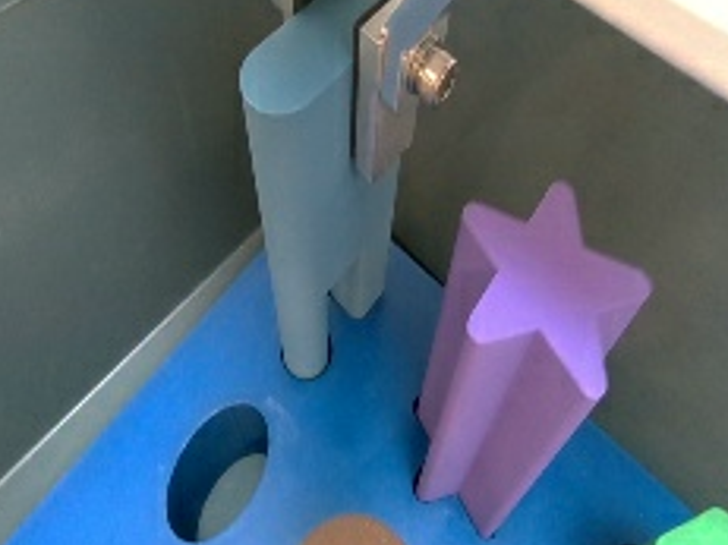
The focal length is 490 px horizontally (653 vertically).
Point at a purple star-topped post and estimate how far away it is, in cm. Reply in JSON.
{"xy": [531, 316], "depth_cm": 10.9}
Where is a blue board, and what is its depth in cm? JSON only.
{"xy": [348, 439], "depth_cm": 19.8}
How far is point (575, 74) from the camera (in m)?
0.238
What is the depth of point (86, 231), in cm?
24.0
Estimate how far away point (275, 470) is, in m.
0.193
